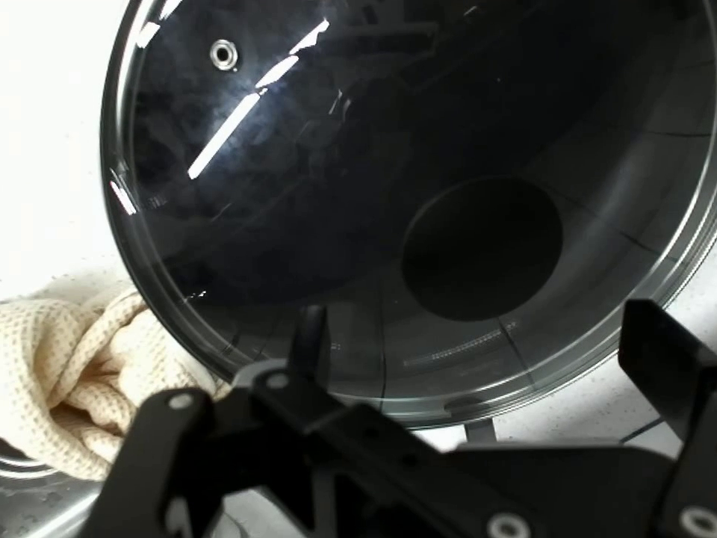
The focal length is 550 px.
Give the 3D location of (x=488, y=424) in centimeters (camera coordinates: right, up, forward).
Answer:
(7.6, -9.1, 31.8)

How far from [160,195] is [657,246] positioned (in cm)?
24.8

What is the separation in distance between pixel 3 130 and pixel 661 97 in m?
0.318

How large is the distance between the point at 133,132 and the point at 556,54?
7.63 inches

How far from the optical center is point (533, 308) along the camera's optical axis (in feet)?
1.061

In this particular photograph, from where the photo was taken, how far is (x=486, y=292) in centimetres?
19.7

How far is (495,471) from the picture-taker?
0.290 ft

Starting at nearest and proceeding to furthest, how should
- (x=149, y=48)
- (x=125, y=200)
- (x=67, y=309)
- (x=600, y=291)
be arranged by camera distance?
1. (x=149, y=48)
2. (x=125, y=200)
3. (x=67, y=309)
4. (x=600, y=291)

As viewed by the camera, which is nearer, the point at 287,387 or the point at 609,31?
the point at 287,387

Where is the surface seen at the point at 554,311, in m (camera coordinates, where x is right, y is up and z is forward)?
(0.115, -0.025, 0.318)

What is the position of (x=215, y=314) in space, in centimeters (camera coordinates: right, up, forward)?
(-7.0, -2.2, 26.9)

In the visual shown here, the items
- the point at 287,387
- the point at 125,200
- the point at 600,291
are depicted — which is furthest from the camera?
the point at 600,291

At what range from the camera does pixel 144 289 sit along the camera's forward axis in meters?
0.239

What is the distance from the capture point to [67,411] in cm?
29.3

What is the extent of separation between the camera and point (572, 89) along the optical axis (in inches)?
10.63

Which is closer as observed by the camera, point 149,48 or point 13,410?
point 149,48

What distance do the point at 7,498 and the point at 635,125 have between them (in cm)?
66.0

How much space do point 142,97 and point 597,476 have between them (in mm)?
196

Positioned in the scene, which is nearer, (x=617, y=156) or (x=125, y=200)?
(x=125, y=200)

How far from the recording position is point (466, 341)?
32.9cm

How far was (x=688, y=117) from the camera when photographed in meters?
0.257

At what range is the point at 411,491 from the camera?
7.6 cm

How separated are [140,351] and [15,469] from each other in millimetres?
402
